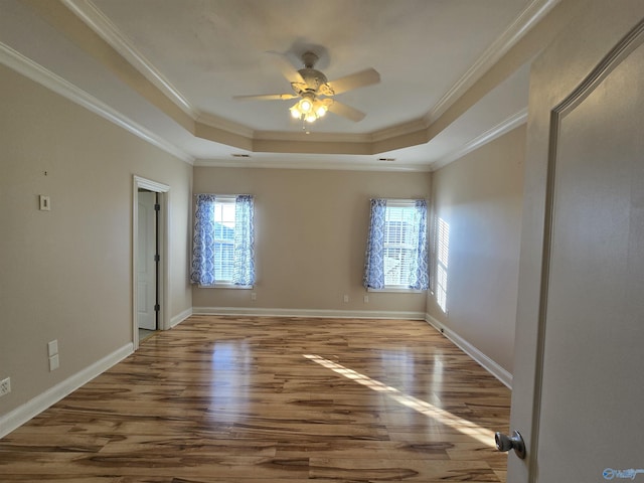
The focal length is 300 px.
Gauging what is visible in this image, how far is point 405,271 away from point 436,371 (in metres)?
2.07

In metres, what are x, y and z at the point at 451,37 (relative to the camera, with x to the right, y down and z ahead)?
(0.90, -1.41, 2.05)

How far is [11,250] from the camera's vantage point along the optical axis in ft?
6.66

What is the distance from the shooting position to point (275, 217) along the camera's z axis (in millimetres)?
4926

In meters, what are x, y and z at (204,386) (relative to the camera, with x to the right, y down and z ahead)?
(-1.08, 1.34, 2.71)

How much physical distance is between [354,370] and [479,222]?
86.2 inches

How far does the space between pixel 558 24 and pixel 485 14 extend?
42 cm

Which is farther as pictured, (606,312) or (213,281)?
(213,281)

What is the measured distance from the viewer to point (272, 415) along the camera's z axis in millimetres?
2314

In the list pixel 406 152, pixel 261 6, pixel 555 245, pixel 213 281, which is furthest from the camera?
pixel 213 281

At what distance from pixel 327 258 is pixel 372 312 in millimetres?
1205

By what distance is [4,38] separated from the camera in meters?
1.80

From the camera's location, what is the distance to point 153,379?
2822 mm

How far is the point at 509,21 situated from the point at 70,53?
2841 millimetres

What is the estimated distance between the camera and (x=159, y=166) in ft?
12.8

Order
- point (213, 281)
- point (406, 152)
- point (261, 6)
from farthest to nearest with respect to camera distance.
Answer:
point (213, 281), point (406, 152), point (261, 6)

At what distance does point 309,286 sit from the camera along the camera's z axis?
197 inches

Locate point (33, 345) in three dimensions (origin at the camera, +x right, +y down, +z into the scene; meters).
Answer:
(-2.14, 0.77, 2.19)

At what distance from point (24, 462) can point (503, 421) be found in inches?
129

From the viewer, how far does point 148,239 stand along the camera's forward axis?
4180 millimetres

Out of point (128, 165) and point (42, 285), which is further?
point (128, 165)

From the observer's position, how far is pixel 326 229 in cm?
495

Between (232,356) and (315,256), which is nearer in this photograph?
(232,356)
